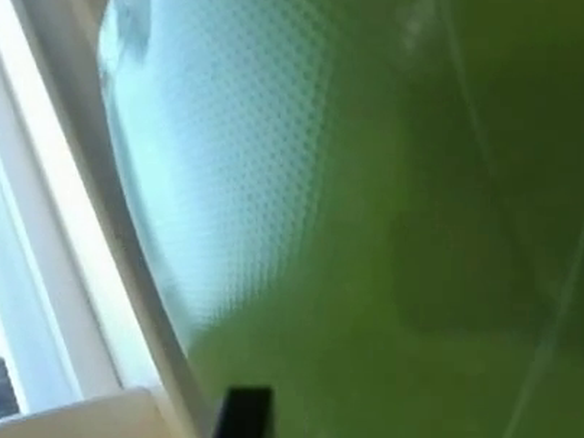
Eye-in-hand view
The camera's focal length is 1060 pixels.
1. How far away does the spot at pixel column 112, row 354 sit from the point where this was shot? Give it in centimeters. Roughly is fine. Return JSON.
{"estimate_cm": 78}
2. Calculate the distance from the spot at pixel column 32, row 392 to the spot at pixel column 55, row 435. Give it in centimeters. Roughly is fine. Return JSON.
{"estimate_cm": 15}
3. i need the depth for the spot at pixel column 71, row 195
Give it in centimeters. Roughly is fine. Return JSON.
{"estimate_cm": 80}
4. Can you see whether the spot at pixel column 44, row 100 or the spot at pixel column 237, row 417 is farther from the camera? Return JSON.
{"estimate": "spot at pixel column 44, row 100"}
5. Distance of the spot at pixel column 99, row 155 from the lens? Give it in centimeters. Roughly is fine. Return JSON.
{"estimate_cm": 80}
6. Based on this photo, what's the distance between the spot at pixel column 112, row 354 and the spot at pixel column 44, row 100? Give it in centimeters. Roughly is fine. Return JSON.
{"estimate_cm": 21}
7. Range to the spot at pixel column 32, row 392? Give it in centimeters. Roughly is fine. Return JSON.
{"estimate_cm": 82}
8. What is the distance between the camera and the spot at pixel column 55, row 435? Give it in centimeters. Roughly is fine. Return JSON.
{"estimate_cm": 68}
